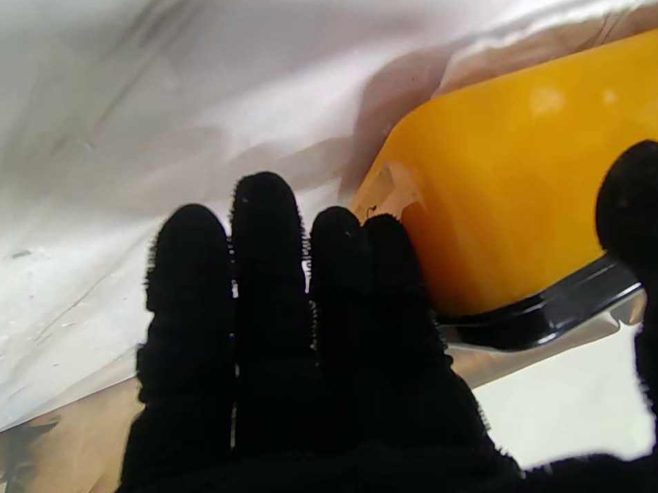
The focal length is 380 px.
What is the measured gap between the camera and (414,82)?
0.416ft

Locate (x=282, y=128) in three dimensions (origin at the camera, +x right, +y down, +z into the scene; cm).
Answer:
(-1.5, -3.9, 12.4)

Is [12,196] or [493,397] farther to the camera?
[493,397]

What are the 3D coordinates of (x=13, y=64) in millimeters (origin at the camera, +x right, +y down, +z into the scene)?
(-60, -35, 75)

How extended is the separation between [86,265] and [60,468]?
0.497 metres

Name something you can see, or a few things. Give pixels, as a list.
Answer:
- tissue box [538, 192]

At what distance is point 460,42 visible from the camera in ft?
0.381

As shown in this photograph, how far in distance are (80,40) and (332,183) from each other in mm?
115

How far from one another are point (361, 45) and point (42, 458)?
642 mm

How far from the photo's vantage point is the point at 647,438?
1.389ft

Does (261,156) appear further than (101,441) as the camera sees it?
No

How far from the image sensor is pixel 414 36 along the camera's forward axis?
0.106m

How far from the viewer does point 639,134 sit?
11.6 centimetres

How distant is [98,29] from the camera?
7.5 cm

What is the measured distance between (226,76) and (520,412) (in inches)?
19.95

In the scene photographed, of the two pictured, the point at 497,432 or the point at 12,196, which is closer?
the point at 12,196

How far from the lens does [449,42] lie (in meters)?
0.114

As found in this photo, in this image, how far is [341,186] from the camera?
0.610ft
